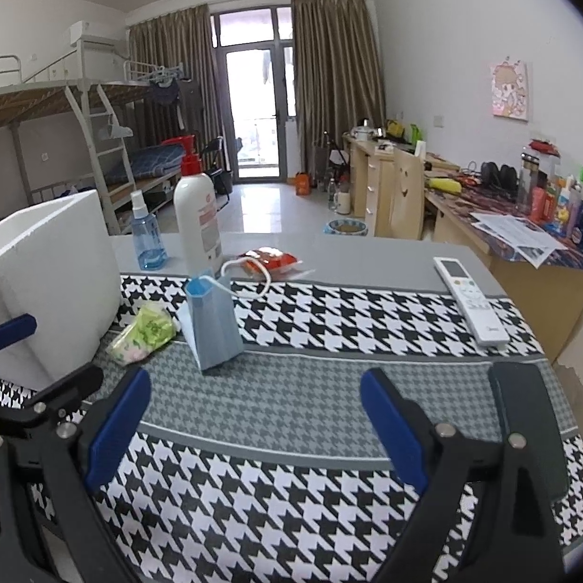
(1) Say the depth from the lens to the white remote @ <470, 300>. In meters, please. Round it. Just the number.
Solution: 0.29
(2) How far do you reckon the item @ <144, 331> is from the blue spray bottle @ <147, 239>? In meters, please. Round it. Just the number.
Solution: 0.19
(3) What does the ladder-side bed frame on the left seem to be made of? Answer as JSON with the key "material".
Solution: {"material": "metal"}
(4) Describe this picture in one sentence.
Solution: Two dark grippers with blue pads reach over a table with a houndstooth-patterned cover, which holds bottles, a face mask, small packets and a white remote, with a lived-in room behind it.
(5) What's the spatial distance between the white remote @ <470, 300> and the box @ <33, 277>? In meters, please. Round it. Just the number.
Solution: 0.47
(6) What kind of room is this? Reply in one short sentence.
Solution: It looks like a dorm room with a bunk bed and desks.
